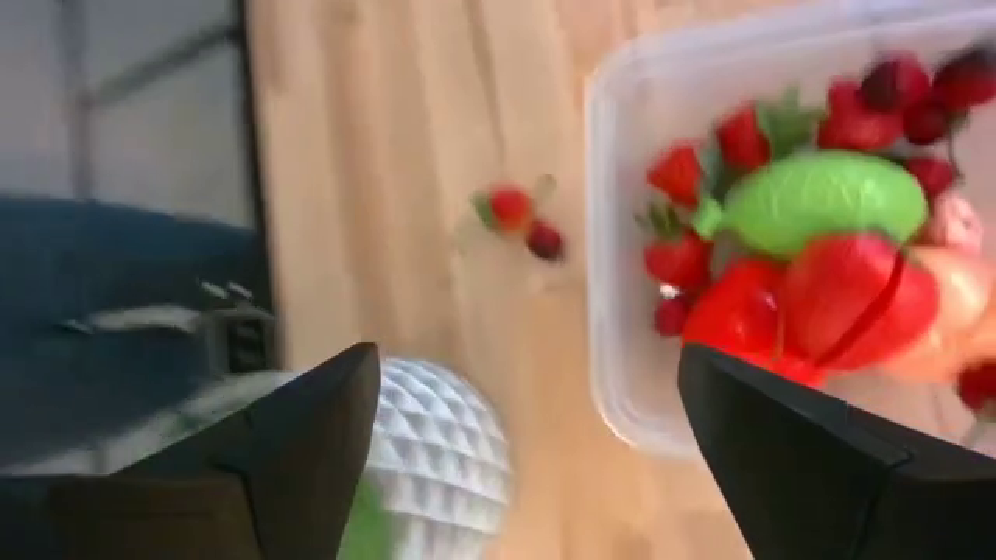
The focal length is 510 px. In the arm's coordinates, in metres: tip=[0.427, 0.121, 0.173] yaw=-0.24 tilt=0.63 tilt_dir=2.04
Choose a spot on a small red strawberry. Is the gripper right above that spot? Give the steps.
Small red strawberry: at (744, 147)
Going straight down, the gripper lands at: (659, 345)
Offset right in the image ≈ 0.045 m
Offset up in the image ≈ 0.092 m
Image right, in the arm's axes = (cos(yaw), sin(yaw)) = (cos(-0.24), sin(-0.24)) = (0.971, -0.238)
Image up, in the arm's axes = (-sin(yaw), cos(yaw)) = (0.238, 0.971)
Move = offset right · image right + offset up · image up = 0.045 · (0.971, -0.238) + 0.092 · (0.238, 0.971) = (0.066, 0.079) m
New position = tip + move = (0.427, 0.121) + (0.066, 0.079) = (0.493, 0.200) m
Distance to move = √(0.066² + 0.079²) = 0.103 m
Lined up (within 0.02 m)? 0.103 ≥ 0.02, so no
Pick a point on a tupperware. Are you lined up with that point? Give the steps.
Tupperware: at (682, 75)
Going straight down, the gripper lands at: (659, 345)
Offset right in the image ≈ 0.017 m
Offset up in the image ≈ 0.145 m
Image right, in the arm's axes = (cos(yaw), sin(yaw)) = (cos(-0.24), sin(-0.24)) = (0.971, -0.238)
Image up, in the arm's axes = (-sin(yaw), cos(yaw)) = (0.238, 0.971)
Move = offset right · image right + offset up · image up = 0.017 · (0.971, -0.238) + 0.145 · (0.238, 0.971) = (0.051, 0.137) m
New position = tip + move = (0.427, 0.121) + (0.051, 0.137) = (0.478, 0.258) m
Distance to move = √(0.051² + 0.137²) = 0.146 m
Lined up (within 0.02 m)? 0.146 ≥ 0.02, so no
